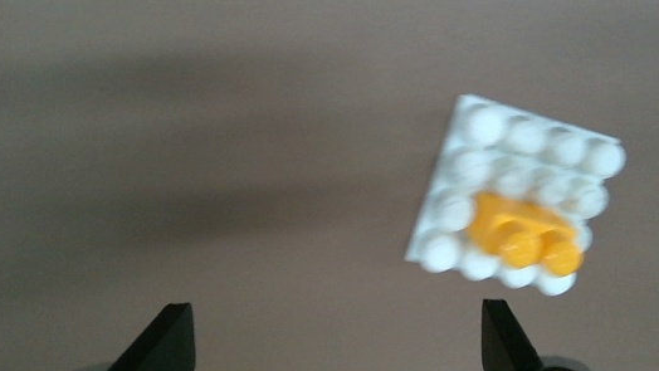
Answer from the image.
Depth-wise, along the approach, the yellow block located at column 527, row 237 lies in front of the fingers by 0.16 m.
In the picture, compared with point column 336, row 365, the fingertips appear higher.
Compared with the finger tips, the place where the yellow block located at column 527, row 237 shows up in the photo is higher.
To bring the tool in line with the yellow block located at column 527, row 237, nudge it right.
